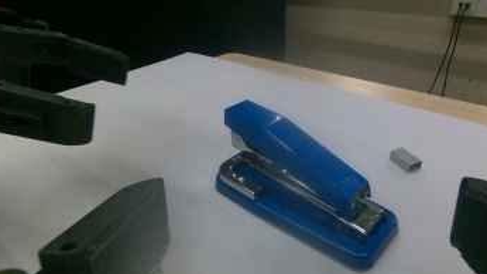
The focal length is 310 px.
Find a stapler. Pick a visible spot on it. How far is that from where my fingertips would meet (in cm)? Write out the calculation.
Where the fingertips would meet: pixel (306, 186), depth: about 11.2 cm
Stapler: pixel (285, 178), depth: about 20.6 cm
Ahead = object depth - fingertip depth = 20.6 - 11.2 = 9.4 cm
Right of the fingertips: about -0.6 cm
Down from the fingertips: about 0.0 cm
Straight-line distance = sqrt(ahead^2 + right^2 + down^2) = sqrt(9.4^2 + (-0.6)^2 + 0.0^2) = 9.4 cm
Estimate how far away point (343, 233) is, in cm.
18.2
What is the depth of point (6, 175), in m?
0.268
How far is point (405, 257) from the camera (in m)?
0.180
